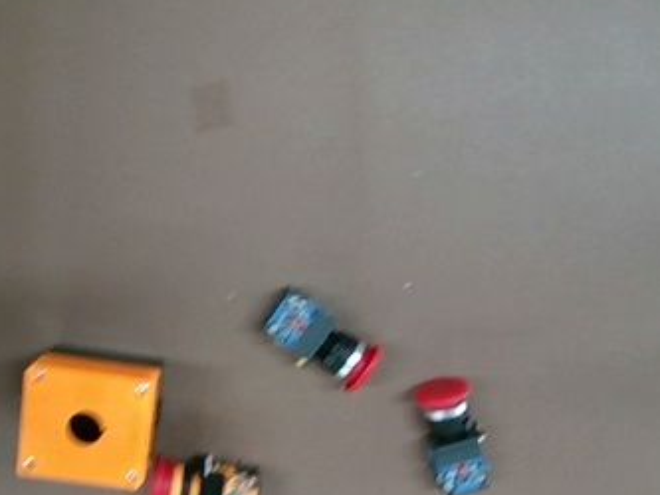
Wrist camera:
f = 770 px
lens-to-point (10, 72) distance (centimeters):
48.8
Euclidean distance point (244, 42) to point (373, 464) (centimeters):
29.8
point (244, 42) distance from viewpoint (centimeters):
50.2
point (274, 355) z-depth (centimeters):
52.2
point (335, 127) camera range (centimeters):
51.3
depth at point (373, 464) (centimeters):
53.7
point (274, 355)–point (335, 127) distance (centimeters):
15.7
